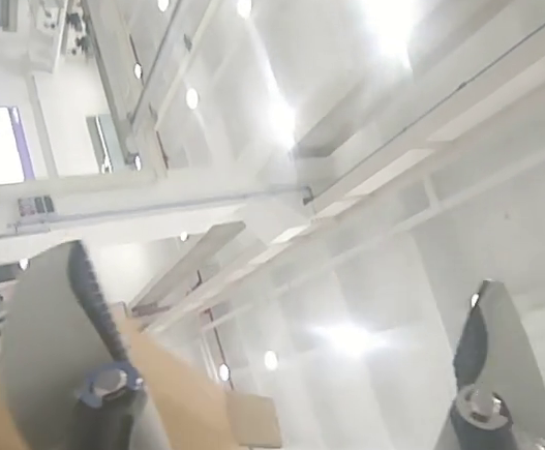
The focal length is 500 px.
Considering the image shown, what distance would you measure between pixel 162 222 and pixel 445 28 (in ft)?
12.575

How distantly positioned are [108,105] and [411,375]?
5430 millimetres

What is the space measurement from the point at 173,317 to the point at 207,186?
109.46 inches

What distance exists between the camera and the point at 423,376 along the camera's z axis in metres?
5.610

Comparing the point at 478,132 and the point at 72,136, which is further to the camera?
the point at 72,136

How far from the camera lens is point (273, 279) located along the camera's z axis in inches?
298.53

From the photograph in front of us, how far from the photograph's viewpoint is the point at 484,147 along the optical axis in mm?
5156

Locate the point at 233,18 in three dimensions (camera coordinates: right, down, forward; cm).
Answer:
(-46.7, -249.3, 634.8)

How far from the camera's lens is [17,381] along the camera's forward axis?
91 millimetres

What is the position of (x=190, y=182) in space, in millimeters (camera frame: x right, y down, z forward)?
(-1024, -525, 6476)

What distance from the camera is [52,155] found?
6.799 metres

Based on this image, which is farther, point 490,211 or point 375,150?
point 375,150

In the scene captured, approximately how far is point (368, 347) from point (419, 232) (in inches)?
63.39

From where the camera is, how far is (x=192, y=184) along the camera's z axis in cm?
646.8

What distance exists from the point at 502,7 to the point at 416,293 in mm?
3101

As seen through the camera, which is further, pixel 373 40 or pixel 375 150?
pixel 375 150

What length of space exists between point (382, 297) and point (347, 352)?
909mm

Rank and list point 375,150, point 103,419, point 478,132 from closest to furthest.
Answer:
point 103,419 < point 478,132 < point 375,150

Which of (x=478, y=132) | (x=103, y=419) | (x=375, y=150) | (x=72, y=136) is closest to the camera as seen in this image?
(x=103, y=419)

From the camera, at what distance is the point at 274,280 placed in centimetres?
756.3

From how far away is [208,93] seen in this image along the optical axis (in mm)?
7007

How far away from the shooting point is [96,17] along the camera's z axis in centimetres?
673.6

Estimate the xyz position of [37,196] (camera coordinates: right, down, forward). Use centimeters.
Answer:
(-267.5, -32.1, 589.0)
